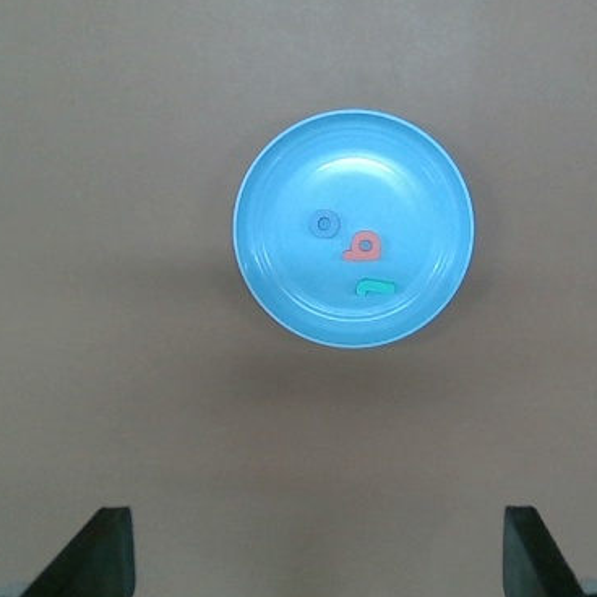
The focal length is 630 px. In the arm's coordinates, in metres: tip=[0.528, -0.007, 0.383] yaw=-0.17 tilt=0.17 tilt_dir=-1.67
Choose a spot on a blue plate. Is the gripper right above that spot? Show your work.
Blue plate: at (352, 219)
Where the gripper would land: (341, 240)
Offset right in the picture ≈ 0.010 m
Offset up in the picture ≈ 0.017 m
Picture right, in the arm's axes = (cos(yaw), sin(yaw)) = (cos(-0.17), sin(-0.17)) = (0.986, -0.169)
Picture up, in the arm's axes = (-sin(yaw), cos(yaw)) = (0.169, 0.986)
Move = offset right · picture right + offset up · picture up = 0.010 · (0.986, -0.169) + 0.017 · (0.169, 0.986) = (0.013, 0.015) m
New position = tip + move = (0.528, -0.007) + (0.013, 0.015) = (0.541, 0.008) m
Distance to move = √(0.013² + 0.015²) = 0.01985 m
Lined up (within 0.02 m)? 0.01985 < 0.02, so yes
